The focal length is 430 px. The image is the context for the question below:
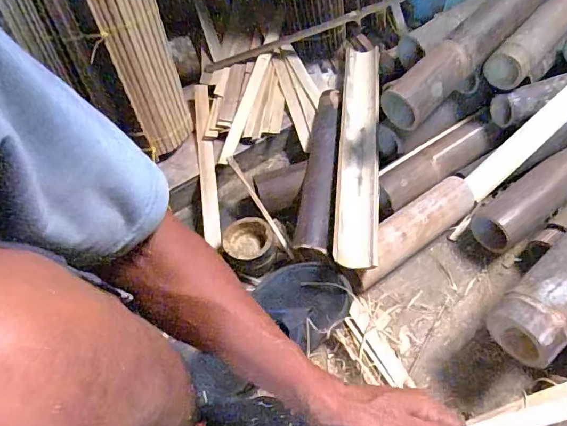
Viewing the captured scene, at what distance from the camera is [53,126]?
23.7cm

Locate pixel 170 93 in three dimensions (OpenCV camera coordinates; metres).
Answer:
(-0.185, -0.199, 0.725)

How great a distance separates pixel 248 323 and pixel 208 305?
38 mm

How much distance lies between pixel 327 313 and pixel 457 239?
0.880 feet

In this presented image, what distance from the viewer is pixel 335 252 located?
2.001 feet

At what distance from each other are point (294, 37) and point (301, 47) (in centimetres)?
3.5

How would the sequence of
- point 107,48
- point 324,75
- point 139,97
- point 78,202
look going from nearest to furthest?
point 78,202 < point 107,48 < point 139,97 < point 324,75

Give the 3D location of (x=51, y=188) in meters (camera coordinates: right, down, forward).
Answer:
(-0.129, -0.014, 0.253)

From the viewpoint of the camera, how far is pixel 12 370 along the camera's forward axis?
0.140 meters

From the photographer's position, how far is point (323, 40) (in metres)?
0.819

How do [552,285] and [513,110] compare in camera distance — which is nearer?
[552,285]

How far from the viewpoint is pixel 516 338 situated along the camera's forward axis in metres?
0.533

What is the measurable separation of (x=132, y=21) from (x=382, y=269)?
51.1cm

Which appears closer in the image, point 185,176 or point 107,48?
point 107,48

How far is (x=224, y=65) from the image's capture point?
82.4cm

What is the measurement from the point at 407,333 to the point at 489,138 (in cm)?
36.4

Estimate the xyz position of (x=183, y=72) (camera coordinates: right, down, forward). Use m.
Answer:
(-0.187, -0.265, 0.820)

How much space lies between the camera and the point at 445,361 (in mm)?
604

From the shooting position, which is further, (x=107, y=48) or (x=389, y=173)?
(x=389, y=173)

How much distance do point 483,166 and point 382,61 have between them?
0.940 feet

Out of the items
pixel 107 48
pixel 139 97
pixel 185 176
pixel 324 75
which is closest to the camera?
pixel 107 48

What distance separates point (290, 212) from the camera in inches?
27.35

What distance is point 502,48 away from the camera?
67.8cm
